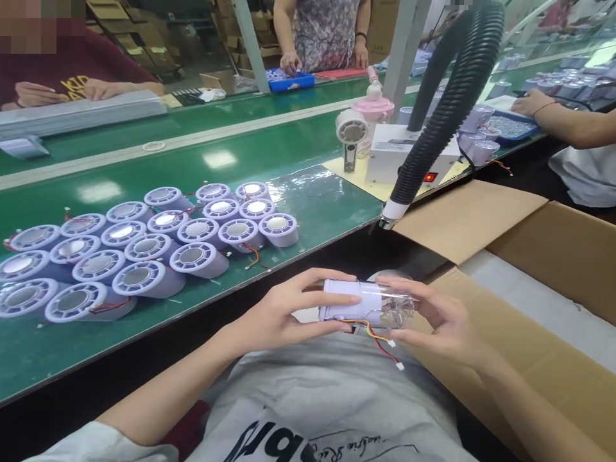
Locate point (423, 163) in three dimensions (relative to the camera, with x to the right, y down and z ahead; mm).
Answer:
(117, -91, 193)

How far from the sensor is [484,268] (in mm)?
579

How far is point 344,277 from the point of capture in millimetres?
211

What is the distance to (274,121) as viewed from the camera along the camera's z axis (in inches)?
28.26

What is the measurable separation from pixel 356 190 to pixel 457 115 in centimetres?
27.4

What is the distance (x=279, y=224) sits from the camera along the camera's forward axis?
31.6cm

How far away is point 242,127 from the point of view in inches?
27.73

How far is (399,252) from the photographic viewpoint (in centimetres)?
113.2

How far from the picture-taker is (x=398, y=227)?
405 millimetres

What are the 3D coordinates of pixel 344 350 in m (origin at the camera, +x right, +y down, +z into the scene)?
(0.071, 0.302, 0.376)

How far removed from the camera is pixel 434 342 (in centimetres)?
17.7

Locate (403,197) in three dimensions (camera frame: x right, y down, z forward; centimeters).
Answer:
(11.3, -5.3, 22.8)

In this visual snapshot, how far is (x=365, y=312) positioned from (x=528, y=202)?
0.530 meters

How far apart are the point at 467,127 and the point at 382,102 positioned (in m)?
0.221

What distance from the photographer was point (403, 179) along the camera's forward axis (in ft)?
0.704
